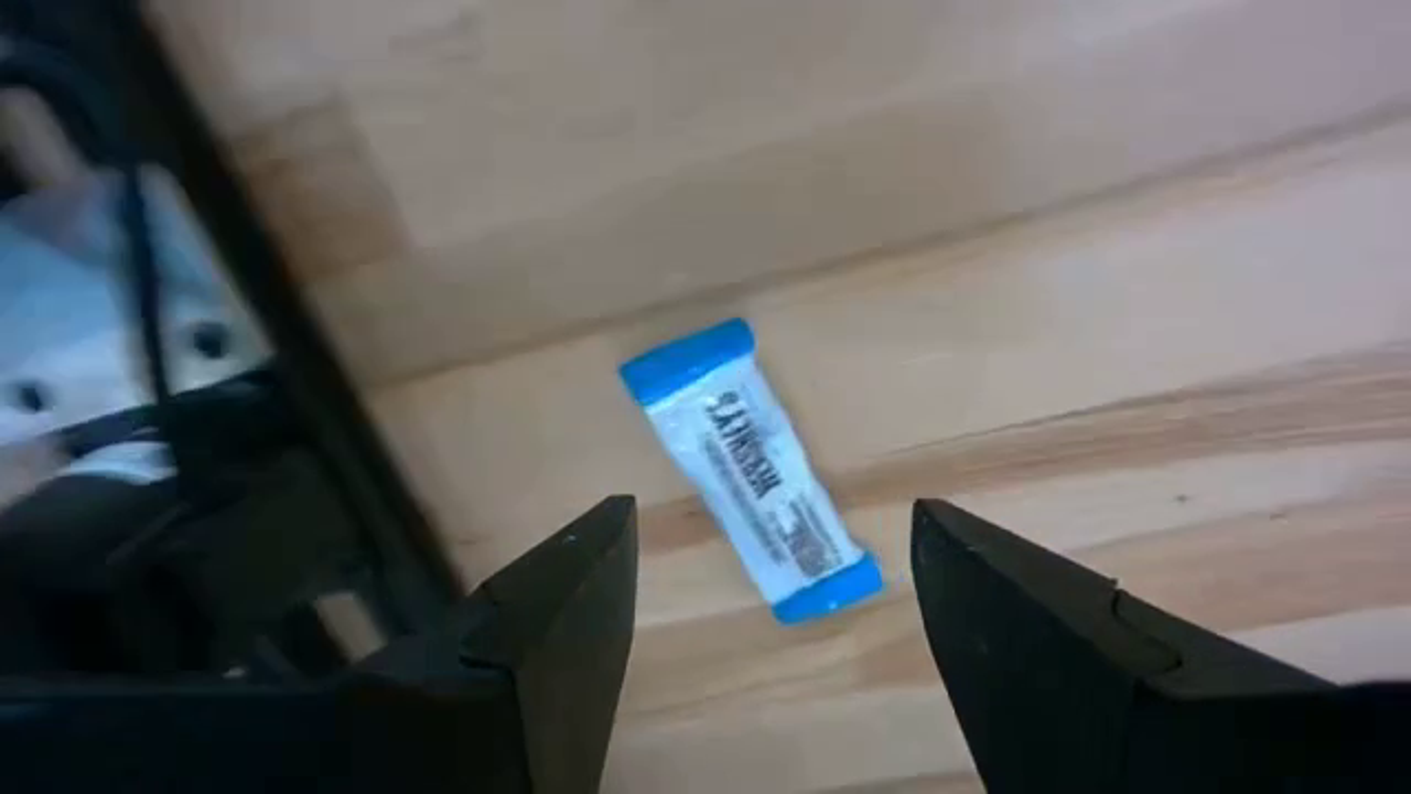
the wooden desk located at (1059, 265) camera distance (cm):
17.7
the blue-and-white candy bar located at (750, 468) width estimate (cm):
3.0
